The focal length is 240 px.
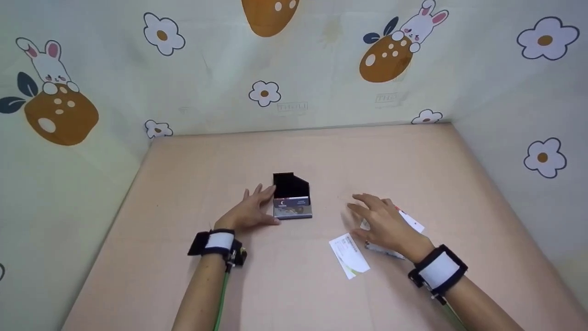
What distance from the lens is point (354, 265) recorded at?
20.44 inches

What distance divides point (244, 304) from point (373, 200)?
340mm

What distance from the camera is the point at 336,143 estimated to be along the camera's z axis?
2.446 ft

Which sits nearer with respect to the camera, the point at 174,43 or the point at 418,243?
the point at 418,243

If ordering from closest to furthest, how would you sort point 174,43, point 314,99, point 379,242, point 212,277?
point 212,277 < point 379,242 < point 174,43 < point 314,99

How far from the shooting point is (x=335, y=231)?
0.569 meters

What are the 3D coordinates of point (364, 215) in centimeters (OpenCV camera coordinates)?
(13.8, 10.7, 49.9)

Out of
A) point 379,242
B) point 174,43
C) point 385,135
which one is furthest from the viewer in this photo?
point 385,135

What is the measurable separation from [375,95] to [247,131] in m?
0.420

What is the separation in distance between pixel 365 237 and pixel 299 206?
0.600 feet

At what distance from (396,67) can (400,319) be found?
22.60 inches

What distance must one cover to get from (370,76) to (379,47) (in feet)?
0.257

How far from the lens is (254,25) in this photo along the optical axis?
0.503 metres

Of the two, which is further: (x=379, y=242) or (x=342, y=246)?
(x=342, y=246)

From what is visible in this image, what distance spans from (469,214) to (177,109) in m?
0.839

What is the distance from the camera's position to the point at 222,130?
78.9 cm

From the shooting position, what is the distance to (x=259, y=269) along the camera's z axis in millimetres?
522

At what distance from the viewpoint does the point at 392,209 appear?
504mm

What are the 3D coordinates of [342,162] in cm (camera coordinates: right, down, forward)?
(12.9, -0.4, 69.3)

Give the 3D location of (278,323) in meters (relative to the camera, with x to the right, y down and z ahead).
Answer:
(-0.037, 0.301, 0.453)

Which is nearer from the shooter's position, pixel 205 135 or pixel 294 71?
pixel 294 71

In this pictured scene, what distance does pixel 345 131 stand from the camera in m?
0.795

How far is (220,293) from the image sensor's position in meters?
0.413
